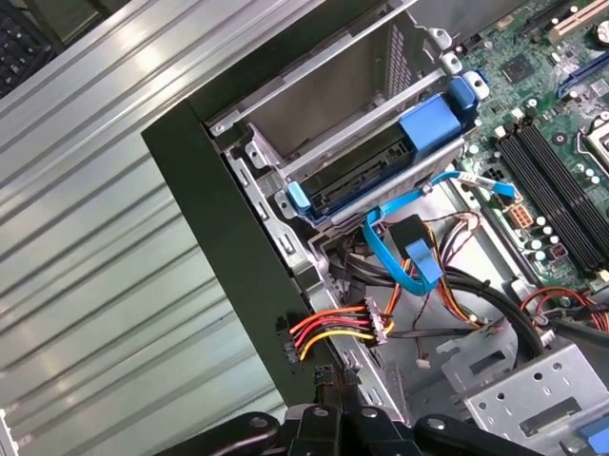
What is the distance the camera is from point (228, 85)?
0.213 meters

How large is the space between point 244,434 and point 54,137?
18.73 inches

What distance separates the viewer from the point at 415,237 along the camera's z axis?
0.152 metres

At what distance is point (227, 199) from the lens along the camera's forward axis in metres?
0.209

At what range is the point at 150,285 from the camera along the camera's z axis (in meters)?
0.407

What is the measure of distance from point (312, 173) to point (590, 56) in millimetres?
290

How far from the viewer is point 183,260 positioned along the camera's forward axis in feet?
1.325

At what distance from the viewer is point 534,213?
0.321 m

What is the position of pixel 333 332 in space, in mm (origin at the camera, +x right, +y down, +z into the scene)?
(14, 49, 184)

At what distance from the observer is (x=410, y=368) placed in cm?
34.2

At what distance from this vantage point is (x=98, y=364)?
0.412 meters

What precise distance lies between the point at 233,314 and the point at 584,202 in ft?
1.097

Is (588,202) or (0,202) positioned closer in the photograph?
(588,202)

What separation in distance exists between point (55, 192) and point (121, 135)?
106 mm

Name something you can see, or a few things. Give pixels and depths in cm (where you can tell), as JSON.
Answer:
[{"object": "blue cable", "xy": [385, 258]}, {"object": "disk", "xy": [361, 180], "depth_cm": 21.7}, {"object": "silver cage", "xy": [332, 90], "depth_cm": 29.7}]

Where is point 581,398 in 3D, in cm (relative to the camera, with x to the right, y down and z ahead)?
(13.3, 7.9, 17.8)

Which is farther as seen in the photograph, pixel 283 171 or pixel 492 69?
pixel 492 69

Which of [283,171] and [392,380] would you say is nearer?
[283,171]
